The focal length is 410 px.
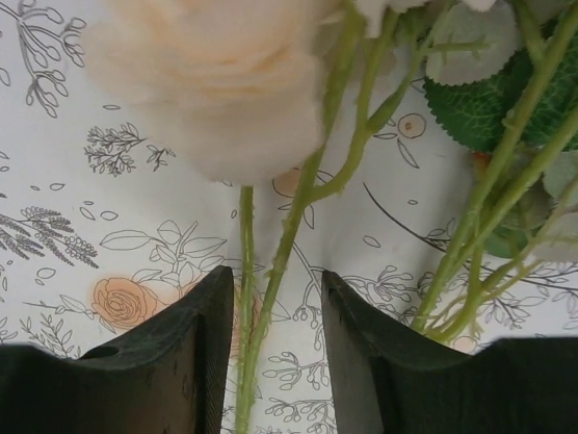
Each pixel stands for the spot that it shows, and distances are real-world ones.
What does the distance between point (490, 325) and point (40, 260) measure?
0.591 ft

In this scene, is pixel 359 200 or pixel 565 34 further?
pixel 359 200

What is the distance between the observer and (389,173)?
137 millimetres

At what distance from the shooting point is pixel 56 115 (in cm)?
13.7

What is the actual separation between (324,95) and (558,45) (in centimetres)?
6.1

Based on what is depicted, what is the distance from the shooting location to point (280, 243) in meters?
0.148

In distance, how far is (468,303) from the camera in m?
0.148

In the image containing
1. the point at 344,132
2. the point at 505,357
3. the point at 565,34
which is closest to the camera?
the point at 505,357

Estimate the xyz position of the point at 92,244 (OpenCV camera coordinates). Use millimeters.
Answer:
(-77, 11, 156)

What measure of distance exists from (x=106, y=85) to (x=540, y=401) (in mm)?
141

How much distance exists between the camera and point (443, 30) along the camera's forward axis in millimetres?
115

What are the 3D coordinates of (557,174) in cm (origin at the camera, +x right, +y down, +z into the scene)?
(8.4, -1.3, 13.0)

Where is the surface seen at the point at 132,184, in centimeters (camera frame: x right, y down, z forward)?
(-5.7, -1.2, 14.5)

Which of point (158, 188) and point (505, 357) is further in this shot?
point (158, 188)

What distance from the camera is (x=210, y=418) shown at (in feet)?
0.324

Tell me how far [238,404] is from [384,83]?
146 mm

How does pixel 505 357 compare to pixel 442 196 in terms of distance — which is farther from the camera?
pixel 442 196

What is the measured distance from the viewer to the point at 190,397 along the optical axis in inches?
3.08

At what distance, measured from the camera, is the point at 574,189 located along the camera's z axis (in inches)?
5.21

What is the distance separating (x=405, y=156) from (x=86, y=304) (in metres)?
0.140

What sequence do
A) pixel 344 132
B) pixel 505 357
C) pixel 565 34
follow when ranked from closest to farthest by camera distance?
pixel 505 357
pixel 565 34
pixel 344 132

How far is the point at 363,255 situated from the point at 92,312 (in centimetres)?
11.6

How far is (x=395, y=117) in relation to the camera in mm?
130
